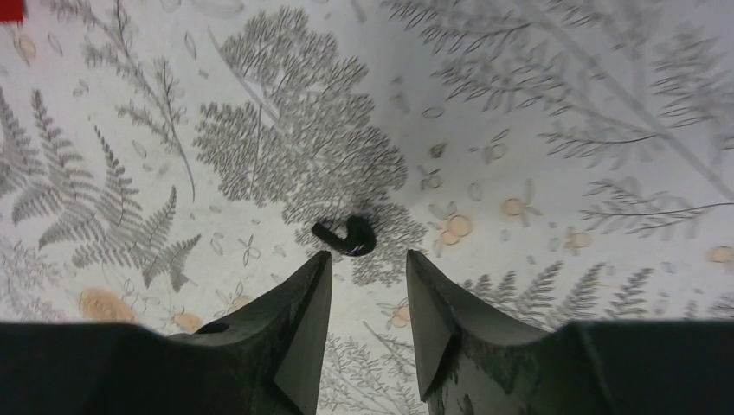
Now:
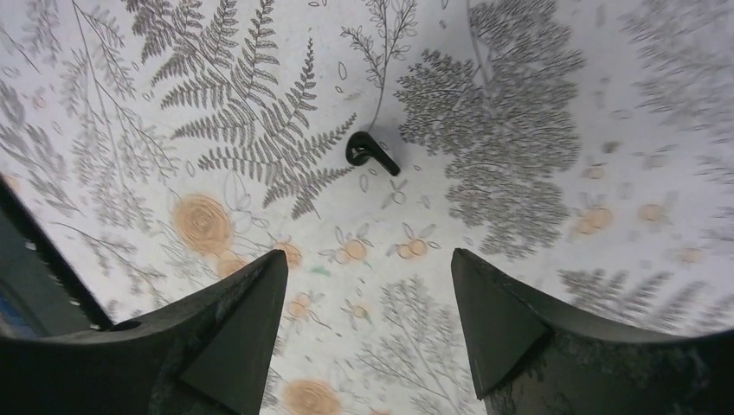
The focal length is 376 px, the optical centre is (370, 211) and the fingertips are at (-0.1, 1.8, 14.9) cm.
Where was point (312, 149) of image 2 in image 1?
[156, 228]
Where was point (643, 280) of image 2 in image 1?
[537, 276]
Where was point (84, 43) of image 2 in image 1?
out of view
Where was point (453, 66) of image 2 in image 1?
[235, 113]
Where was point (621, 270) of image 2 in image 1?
[507, 271]
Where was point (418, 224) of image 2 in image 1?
[284, 272]
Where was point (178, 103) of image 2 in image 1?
[25, 216]
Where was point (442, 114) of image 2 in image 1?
[251, 164]
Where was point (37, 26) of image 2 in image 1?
out of view
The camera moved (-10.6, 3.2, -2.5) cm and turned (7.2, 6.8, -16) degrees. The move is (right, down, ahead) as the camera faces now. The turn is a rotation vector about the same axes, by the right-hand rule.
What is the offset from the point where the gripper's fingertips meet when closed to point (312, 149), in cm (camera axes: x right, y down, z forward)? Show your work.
In image 1: (156, 228)
Lens distortion: small
Corrected for the turn = (156, 228) rotated by (-7.2, -6.8, 16) degrees = (89, 207)
Shift in x = 89 - 312 = -223 px
Pixels from centre = 89 - 370 = -281 px
Depth = (focal length * move right - pixels from centre * move ahead) / shift = (376 * (-10.6) - (-281) * (-2.5)) / (-223) = (-3985.6 - 702.5) / (-223) = -4688.1 / (-223) = 21.0 cm
Right of the camera = (x - centre x) * depth / focal length = (312 - 370) * 21.0 / 376 = -3.2 cm
Down from the camera = (y - centre y) * depth / focal length = (149 - 211) * 21.0 / 376 = -3.5 cm
From the fingertips = (right, down, depth) - fingertips = (-3.2, -3.5, 21.0) - (-0.1, 1.8, 14.9) = (-3.1, -5.3, 6.1) cm
Would the fingertips close on that exact spot? no
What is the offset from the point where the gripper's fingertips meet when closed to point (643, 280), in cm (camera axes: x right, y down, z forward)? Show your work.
In image 1: (537, 276)
Lens distortion: small
Corrected for the turn = (537, 276) rotated by (-7.2, -6.8, 16) degrees = (461, 359)
Shift in x = 461 - 643 = -182 px
Pixels from centre = 461 - 370 = 91 px
Depth = (focal length * move right - pixels from centre * move ahead) / shift = (376 * (-10.6) - 91 * (-2.5)) / (-182) = (-3985.6 - (-227.5)) / (-182) = -3758.1 / (-182) = 20.6 cm
Right of the camera ~ 15.2 cm
Down from the camera ~ 3.8 cm
From the fingertips = (right, down, depth) - fingertips = (15.2, 3.8, 20.6) - (-0.1, 1.8, 14.9) = (15.3, 2.0, 5.7) cm
Would the fingertips close on that exact spot? no
